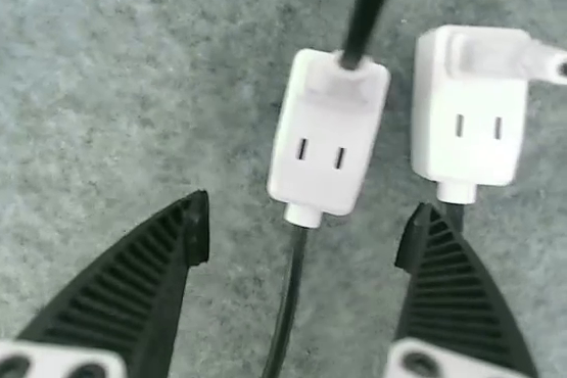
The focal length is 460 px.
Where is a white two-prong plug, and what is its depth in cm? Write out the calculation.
Position in the image: (475, 72)
Edge pixels: (485, 184), (493, 27)
Apparent size = sqrt((493 - 485)^2 + (184 - 27)^2) = 157 px
Actual size: about 4.9 cm
Depth = focal length * actual size / apparent size = 460 * 4.9 / 157 = 14.4 cm
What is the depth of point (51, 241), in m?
0.168
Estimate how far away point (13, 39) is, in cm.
16.4
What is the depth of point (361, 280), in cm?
16.6
